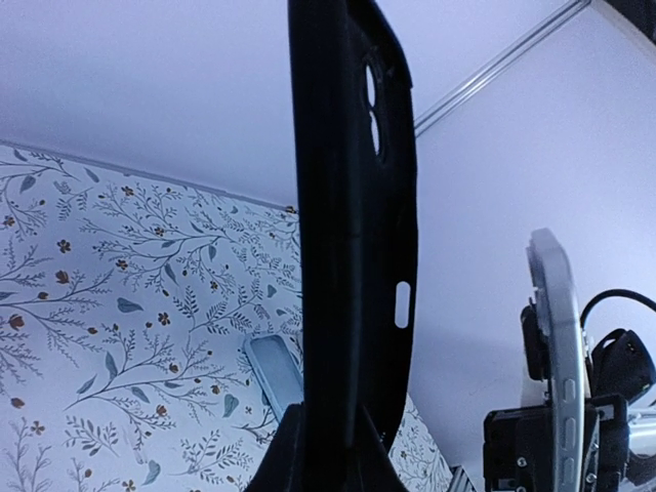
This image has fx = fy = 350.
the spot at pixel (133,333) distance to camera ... 32.5 cm.
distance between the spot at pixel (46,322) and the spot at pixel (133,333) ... 9.7 cm.
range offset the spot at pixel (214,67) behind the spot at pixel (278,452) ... 34.6 cm.
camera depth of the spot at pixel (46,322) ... 25.0 cm.
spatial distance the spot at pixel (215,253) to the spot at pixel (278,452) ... 47.1 cm.
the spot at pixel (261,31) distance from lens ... 39.9 cm.
